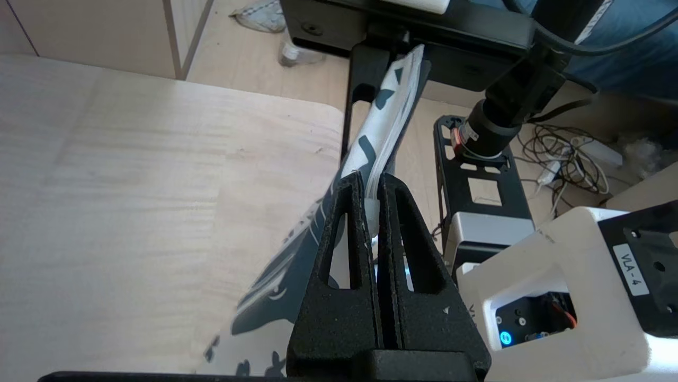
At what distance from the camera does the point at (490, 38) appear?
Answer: approximately 17.0cm
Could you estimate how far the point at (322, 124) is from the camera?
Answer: approximately 38.0cm
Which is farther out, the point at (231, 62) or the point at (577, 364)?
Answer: the point at (231, 62)
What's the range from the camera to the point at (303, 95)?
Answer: approximately 159.1cm
